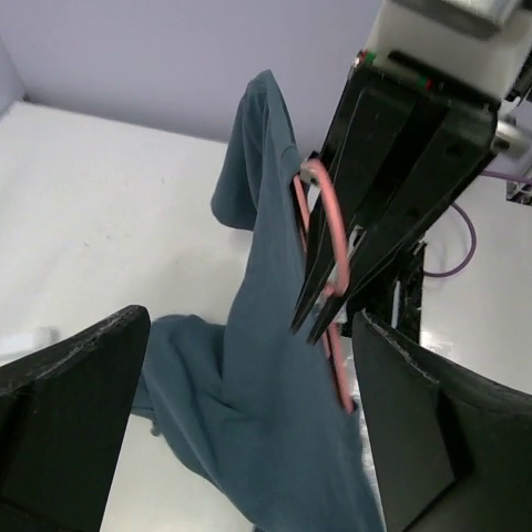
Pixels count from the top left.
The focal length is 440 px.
the limp dark slate-blue cloth t-shirt at (241,399) distance along gripper axis:
0.13 m
the limp dark slate-blue cloth t-shirt at (241,399) left-right offset:
0.02 m left
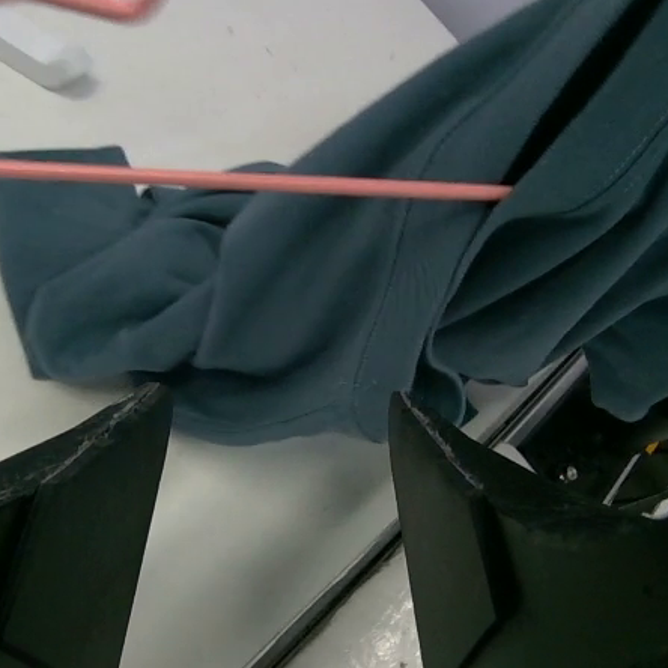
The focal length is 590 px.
the limp dark slate-blue cloth t-shirt at (622,98) distance along gripper axis:
0.06 m
the limp dark slate-blue cloth t-shirt at (622,98) left-right offset:
0.09 m right
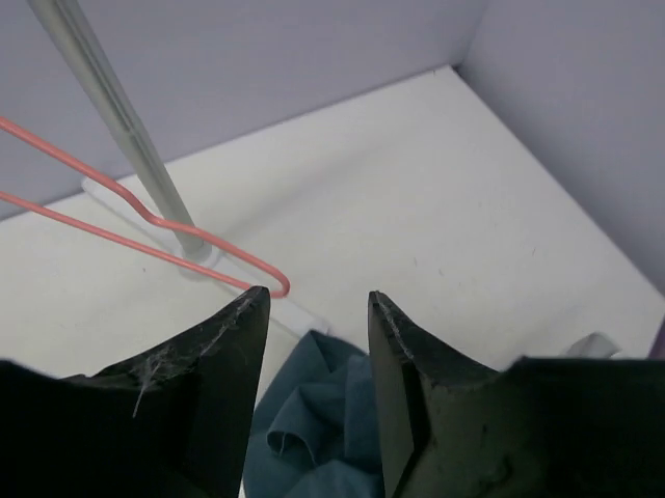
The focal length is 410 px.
the limp dark slate-blue cloth t-shirt at (313,446) distance along gripper axis:
0.02 m
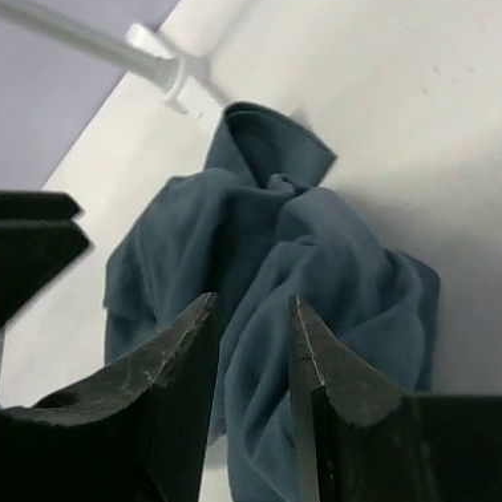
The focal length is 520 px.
the limp dark slate-blue cloth t-shirt at (247,231) distance along gripper axis:
0.09 m
